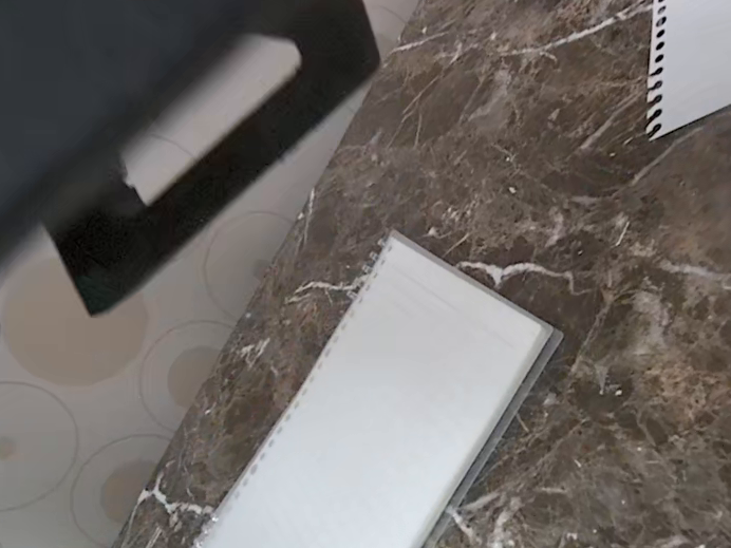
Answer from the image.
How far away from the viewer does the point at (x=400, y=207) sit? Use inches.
I'd estimate 20.4 inches.
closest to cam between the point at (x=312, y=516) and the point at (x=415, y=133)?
The point at (x=312, y=516) sits closer.
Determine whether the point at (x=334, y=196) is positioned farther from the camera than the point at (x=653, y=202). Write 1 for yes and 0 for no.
1
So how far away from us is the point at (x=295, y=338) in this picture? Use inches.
Depth: 21.8 inches.
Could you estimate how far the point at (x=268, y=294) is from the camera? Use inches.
Maybe 25.1 inches.
